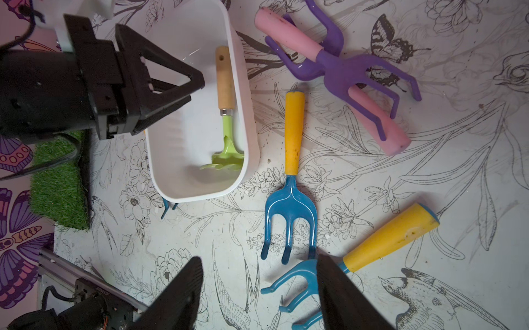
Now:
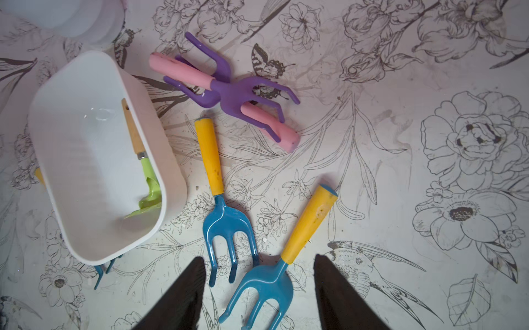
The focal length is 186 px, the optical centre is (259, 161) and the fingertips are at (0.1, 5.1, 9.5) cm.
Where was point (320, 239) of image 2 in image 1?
[393, 260]
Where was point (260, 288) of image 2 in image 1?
[310, 281]
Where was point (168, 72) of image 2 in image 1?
[273, 32]
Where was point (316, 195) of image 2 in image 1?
[410, 214]
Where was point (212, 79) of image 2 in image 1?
[321, 48]
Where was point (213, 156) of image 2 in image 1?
[297, 134]
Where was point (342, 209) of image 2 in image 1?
[434, 240]
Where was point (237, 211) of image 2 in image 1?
[306, 197]
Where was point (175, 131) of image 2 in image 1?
[261, 98]
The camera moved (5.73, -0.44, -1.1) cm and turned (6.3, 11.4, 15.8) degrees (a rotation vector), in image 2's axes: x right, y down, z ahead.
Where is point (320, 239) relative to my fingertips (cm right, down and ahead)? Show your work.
In image 1: (393, 260)
Lens distortion: small
Without the rotation = (393, 260) rotated by (-6.3, -11.4, -15.8) degrees = (370, 240)
Parallax in x = 370 - 320 = 50 px
Pixels from centre = 370 - 259 = 111 px
Depth = (focal length * move right - pixels from centre * move ahead) / parallax = (186 * 5.73 - 111 * (-1.1)) / 50 = (1065.78 - (-122.1)) / 50 = 1187.88 / 50 = 23.8 cm
Right of the camera ≈ 7.7 cm
Down from the camera ≈ 9.3 cm
From the fingertips = (right, down, depth) - fingertips = (7.7, 9.3, 23.8) - (0.1, 5.1, 9.5) = (7.6, 4.2, 14.3) cm
If I closed now, would that point be between the fingertips? no
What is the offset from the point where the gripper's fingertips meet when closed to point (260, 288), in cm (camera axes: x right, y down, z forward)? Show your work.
In image 1: (310, 281)
Lens distortion: small
Without the rotation = (310, 281) rotated by (-6.3, -11.4, -15.8) degrees = (308, 290)
Parallax in x = 308 - 260 = 48 px
Pixels from centre = 308 - 259 = 49 px
Depth = (focal length * move right - pixels from centre * move ahead) / parallax = (186 * 5.73 - 49 * (-1.1)) / 48 = (1065.78 - (-53.9)) / 48 = 1119.68 / 48 = 23.3 cm
Right of the camera ≈ 0.1 cm
Down from the camera ≈ 14.9 cm
From the fingertips = (right, down, depth) - fingertips = (0.1, 14.9, 23.3) - (0.1, 5.1, 9.5) = (0.0, 9.8, 13.8) cm
If I closed now, would that point be between the fingertips? no
